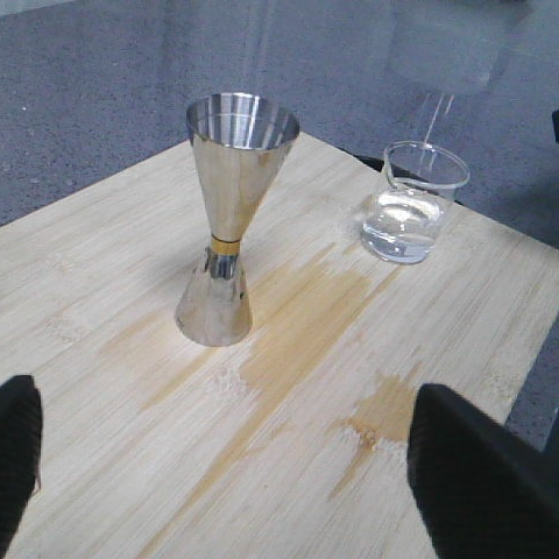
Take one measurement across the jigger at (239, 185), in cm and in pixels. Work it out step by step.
Real size ≈ 12.3 cm
Endpoints: (231, 344), (244, 94)
Apparent size = √((244 − 231)² + (344 − 94)²) = 250 px
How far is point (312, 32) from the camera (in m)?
0.721
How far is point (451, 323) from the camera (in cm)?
32.4
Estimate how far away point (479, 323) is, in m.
0.326
